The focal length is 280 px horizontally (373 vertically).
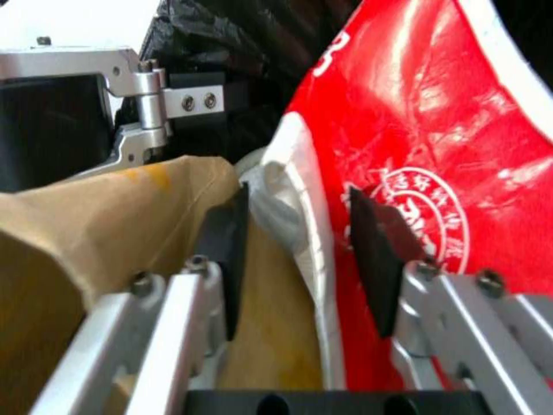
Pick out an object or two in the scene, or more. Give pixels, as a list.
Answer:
- red wrapper [438, 143]

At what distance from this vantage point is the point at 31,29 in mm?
463

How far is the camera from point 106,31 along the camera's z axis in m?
0.49
